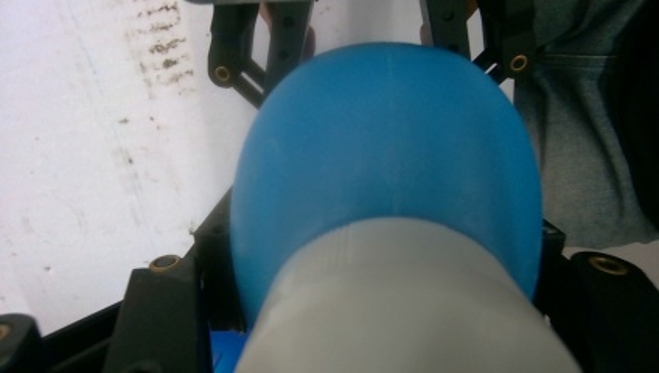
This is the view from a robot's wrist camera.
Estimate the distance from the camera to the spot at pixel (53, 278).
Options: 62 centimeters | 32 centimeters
32 centimeters
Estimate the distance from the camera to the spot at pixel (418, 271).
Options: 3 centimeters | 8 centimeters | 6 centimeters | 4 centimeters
6 centimeters
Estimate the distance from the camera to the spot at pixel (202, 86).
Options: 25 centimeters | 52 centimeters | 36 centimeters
25 centimeters
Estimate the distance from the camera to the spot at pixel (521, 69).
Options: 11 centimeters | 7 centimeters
11 centimeters
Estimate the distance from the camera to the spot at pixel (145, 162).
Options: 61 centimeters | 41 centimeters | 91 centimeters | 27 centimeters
27 centimeters
